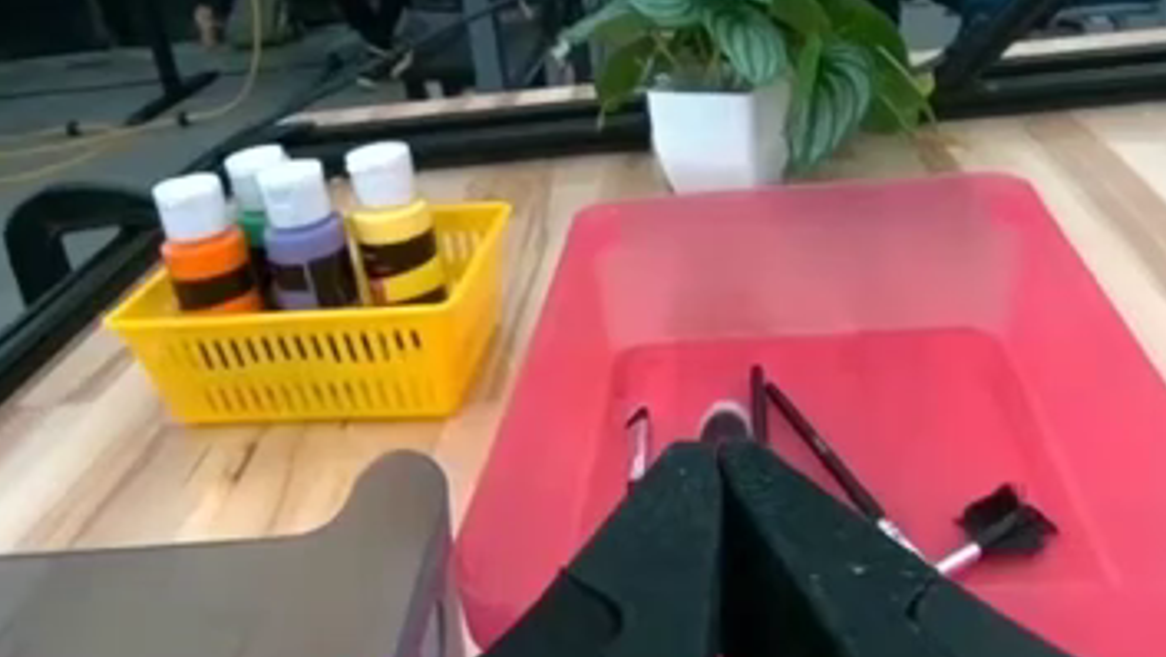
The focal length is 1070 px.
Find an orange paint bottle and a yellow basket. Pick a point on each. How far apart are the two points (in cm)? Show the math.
Orange paint bottle: at (206, 245), depth ~ 45.4 cm
Yellow basket: at (308, 364), depth ~ 44.7 cm
Offset across the image ~ 6.8 cm
Depth offset = 45.4 - 44.7 = 0.7 cm
Distance = sqrt(offset across the image**2 + depth offset**2) = sqrt(6.8**2 + 0.7**2) = 6.8 cm
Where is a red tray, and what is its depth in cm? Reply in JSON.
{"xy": [903, 292], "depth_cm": 47.1}
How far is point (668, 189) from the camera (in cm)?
67.6
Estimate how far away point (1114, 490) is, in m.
0.328
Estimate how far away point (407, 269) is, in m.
0.475
